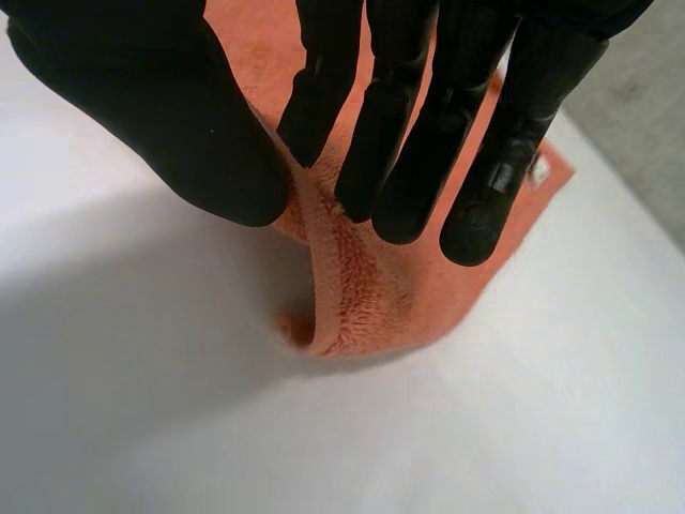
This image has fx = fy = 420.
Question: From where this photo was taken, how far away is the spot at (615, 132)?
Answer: Around 56.1 centimetres.

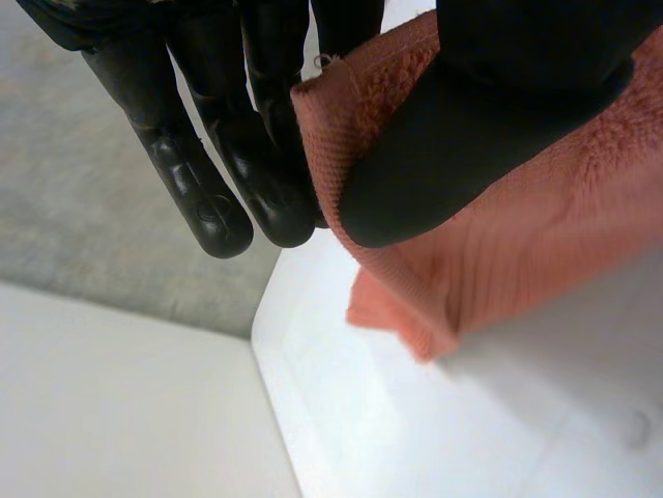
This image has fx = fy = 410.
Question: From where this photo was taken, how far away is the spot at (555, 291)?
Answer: Around 23.1 centimetres.

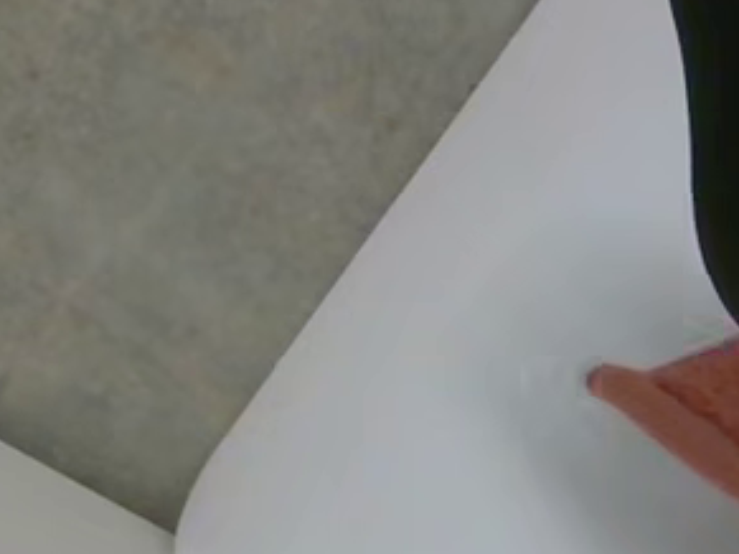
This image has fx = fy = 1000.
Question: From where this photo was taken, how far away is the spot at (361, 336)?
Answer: Around 53.9 centimetres.

